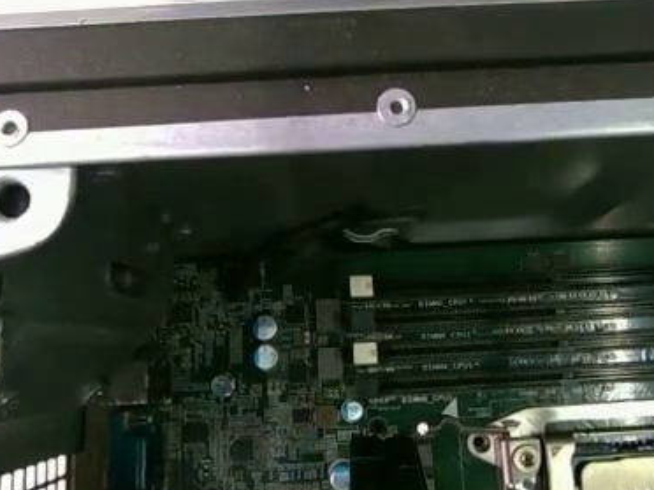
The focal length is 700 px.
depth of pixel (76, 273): 12.9 cm
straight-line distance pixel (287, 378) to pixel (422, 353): 4.5 cm
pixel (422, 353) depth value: 22.8 cm
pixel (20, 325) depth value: 11.0 cm
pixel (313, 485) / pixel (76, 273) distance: 12.5 cm
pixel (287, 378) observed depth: 23.0 cm
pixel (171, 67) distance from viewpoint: 8.9 cm
